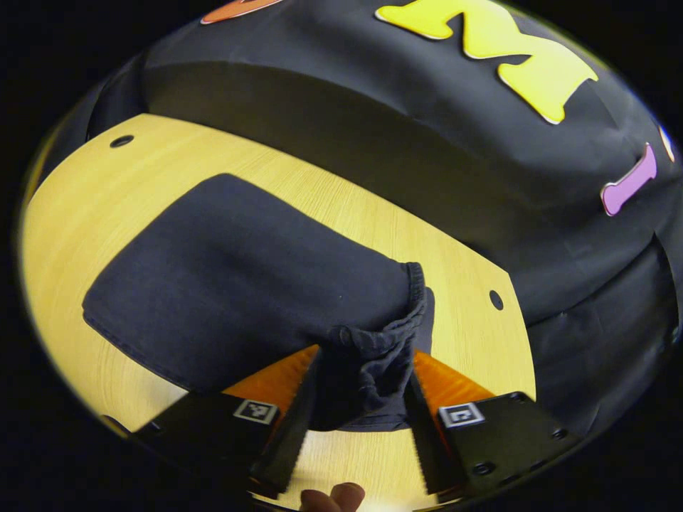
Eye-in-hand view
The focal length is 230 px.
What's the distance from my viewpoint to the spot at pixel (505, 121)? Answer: About 22.9 centimetres.
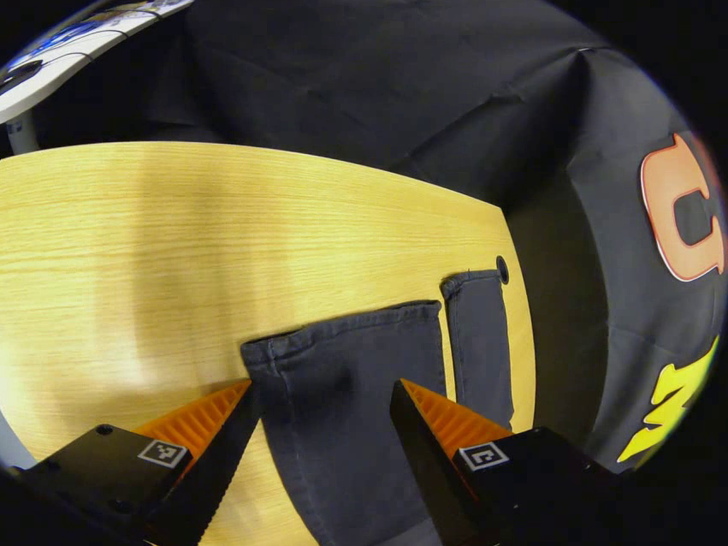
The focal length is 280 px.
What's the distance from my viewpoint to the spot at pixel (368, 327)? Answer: About 21.8 centimetres.
